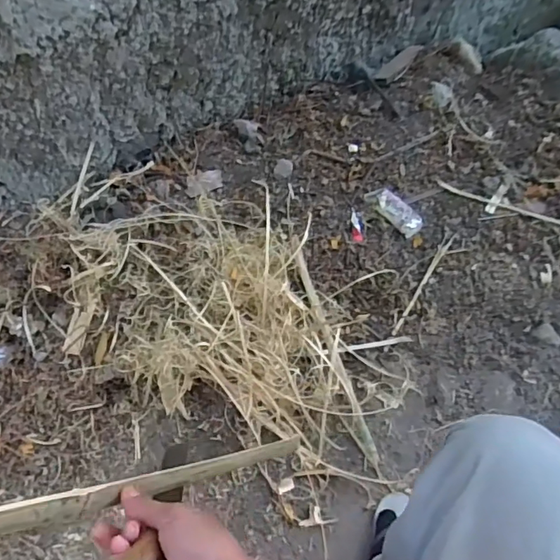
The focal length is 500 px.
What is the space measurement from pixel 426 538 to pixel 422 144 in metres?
0.98

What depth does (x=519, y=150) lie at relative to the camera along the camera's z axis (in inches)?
49.34

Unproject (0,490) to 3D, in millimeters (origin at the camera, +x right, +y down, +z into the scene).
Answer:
(-432, 326, 750)

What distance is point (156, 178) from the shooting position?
1024 millimetres

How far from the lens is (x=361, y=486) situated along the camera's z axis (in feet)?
2.63

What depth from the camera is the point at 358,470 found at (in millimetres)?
825

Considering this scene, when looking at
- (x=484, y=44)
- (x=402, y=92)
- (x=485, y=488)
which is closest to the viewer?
(x=485, y=488)

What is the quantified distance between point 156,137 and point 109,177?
0.13 meters

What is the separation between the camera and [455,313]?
3.272 ft

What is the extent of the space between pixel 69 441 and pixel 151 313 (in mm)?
241

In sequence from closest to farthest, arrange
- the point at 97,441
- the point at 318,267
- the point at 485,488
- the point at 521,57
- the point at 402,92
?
the point at 485,488, the point at 97,441, the point at 318,267, the point at 402,92, the point at 521,57

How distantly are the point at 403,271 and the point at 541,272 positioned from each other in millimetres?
298

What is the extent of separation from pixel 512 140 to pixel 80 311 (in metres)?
1.06

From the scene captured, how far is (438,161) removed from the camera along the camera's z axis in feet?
3.91

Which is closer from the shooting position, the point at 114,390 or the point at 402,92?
the point at 114,390

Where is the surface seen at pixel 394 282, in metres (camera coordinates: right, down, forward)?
(0.227, 0.005, 1.009)

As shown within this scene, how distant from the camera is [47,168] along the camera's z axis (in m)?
0.93

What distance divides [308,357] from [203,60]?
0.62 m

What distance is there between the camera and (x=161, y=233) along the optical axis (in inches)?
38.23

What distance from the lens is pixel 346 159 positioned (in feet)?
3.74

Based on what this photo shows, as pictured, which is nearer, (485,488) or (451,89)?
(485,488)

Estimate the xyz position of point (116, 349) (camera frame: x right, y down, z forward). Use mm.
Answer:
(-274, 117, 832)

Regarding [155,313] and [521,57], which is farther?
[521,57]
